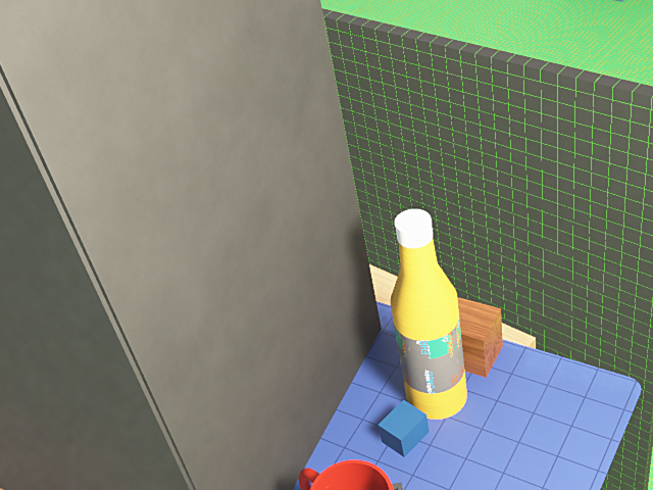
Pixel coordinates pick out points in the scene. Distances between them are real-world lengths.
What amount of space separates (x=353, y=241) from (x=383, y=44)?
49.6 centimetres

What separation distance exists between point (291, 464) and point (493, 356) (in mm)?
235

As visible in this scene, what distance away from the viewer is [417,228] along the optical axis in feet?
2.46

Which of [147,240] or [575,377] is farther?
[575,377]

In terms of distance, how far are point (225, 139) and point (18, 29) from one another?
0.21m

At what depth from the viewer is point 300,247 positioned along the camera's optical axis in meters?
0.78

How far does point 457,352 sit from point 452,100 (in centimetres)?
51.9

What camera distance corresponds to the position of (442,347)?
0.82 m

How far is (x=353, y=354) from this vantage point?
36.63 inches

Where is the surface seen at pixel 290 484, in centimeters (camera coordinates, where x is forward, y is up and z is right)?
(84.8, -22.5, -3.4)

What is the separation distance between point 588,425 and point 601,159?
0.42 metres

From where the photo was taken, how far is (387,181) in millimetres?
1472

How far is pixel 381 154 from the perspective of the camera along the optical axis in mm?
1440

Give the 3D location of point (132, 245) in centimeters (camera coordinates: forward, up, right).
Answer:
(56.6, 0.0, -12.3)

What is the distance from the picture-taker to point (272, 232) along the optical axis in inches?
28.71

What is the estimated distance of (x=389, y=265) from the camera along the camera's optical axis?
5.317 ft

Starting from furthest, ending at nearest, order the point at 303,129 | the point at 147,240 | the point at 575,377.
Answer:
the point at 575,377
the point at 303,129
the point at 147,240

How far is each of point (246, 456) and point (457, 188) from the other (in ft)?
2.35

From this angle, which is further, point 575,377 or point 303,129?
point 575,377

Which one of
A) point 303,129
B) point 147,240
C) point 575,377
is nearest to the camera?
point 147,240

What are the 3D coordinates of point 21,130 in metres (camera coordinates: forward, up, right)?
(0.469, 0.060, -0.160)

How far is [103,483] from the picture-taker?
0.77m
